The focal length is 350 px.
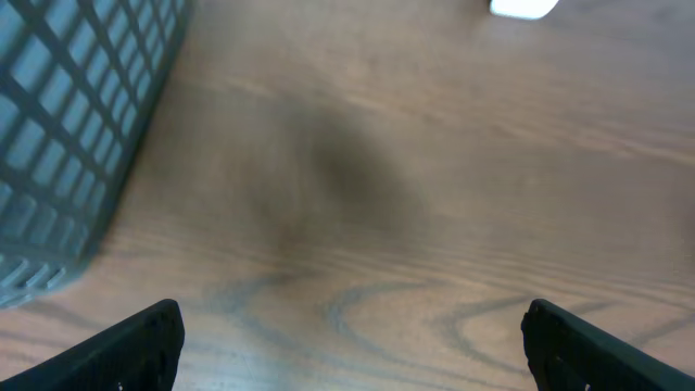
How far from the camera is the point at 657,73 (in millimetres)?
483

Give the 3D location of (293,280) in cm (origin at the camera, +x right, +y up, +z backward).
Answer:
(-5.1, -7.8, -32.3)

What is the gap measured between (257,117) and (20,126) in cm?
21.0

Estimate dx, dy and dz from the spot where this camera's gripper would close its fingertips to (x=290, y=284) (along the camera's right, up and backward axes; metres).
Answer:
(-0.053, -0.047, -0.227)

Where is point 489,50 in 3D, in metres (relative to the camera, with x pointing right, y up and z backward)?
(0.179, 0.187, -0.450)

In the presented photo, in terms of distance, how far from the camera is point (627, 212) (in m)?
0.401

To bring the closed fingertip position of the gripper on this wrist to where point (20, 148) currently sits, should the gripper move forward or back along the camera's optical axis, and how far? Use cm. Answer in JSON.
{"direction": "forward", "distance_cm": 8.7}

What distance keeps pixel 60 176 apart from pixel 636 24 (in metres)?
0.710

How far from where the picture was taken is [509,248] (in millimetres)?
366

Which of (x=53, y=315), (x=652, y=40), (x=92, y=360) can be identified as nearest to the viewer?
(x=92, y=360)

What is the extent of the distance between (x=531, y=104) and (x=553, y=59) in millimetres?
88

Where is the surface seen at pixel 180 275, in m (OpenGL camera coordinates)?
(-0.150, -0.070, -0.310)

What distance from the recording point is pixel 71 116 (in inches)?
8.54

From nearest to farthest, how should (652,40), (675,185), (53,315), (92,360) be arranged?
1. (92,360)
2. (53,315)
3. (675,185)
4. (652,40)

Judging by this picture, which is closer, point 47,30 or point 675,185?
point 47,30

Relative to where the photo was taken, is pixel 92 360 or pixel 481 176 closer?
pixel 92 360

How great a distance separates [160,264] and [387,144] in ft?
0.819

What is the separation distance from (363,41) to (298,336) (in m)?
0.337

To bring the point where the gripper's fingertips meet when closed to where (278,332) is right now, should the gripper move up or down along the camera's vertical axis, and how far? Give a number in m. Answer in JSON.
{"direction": "down", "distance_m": 0.086}

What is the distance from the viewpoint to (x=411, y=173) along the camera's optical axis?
0.377 metres

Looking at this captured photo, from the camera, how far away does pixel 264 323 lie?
1.011ft

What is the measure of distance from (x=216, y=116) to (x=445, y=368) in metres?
0.332

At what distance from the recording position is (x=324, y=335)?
12.31 inches

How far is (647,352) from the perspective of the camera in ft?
1.149

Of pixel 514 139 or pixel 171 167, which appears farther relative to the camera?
pixel 514 139

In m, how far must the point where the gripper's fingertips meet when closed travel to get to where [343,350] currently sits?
0.239

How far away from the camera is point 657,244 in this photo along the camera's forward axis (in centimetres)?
39.2
